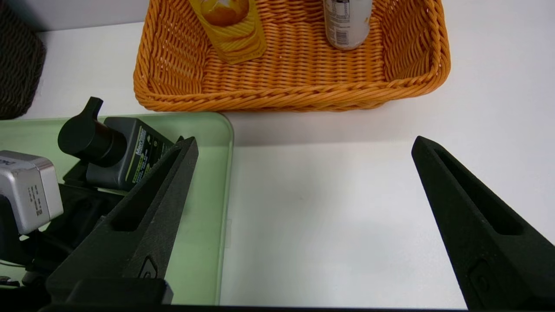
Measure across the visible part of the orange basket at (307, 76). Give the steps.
Real span ≈ 29.5 cm
Opposite edges: (137, 55), (449, 55)
Apparent span = 449 − 137 = 312 px
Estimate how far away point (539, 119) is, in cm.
29.7
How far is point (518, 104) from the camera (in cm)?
30.5
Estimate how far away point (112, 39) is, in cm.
42.9
